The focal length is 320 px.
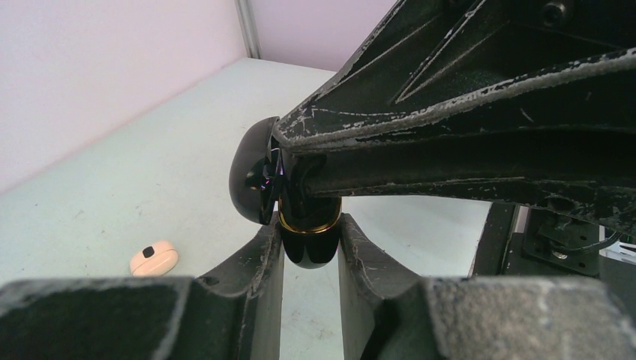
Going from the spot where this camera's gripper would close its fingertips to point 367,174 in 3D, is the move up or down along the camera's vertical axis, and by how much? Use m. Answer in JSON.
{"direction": "up", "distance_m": 0.020}

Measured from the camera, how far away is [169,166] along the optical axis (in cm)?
55.6

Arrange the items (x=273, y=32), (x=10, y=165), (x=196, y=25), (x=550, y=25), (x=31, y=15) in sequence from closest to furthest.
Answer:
(x=550, y=25)
(x=31, y=15)
(x=10, y=165)
(x=196, y=25)
(x=273, y=32)

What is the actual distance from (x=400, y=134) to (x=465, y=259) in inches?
13.29

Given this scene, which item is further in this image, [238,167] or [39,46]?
[39,46]

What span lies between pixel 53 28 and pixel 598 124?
0.73 m

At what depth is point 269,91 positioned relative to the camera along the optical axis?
73.1cm

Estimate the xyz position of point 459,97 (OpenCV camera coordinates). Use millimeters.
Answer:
(33, -20, 76)

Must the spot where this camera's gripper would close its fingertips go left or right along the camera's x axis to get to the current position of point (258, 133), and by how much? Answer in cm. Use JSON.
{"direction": "left", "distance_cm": 2.1}

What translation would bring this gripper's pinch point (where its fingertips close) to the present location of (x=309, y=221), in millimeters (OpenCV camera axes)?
(-1, -4, -39)

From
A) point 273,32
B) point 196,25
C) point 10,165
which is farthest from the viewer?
point 273,32

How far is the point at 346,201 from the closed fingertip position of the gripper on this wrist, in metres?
0.31

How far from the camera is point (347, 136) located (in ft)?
0.29

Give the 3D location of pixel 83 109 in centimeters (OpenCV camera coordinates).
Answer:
(-45.3, -13.6, 61.1)

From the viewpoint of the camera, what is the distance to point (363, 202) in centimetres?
45.1

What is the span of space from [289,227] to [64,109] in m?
0.67

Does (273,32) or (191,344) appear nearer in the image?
(191,344)

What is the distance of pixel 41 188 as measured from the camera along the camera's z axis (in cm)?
54.2

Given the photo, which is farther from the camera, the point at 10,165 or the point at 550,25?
the point at 10,165

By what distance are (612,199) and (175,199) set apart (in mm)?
506

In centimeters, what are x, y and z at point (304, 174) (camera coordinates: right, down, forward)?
(-0.5, -0.2, 10.6)

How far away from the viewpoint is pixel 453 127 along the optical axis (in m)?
0.08

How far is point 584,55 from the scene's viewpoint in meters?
0.07

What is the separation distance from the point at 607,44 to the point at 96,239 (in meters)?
0.54

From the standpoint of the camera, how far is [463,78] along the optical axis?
0.264 ft

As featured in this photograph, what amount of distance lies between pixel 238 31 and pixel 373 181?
2.963ft

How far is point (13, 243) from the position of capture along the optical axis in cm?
45.3
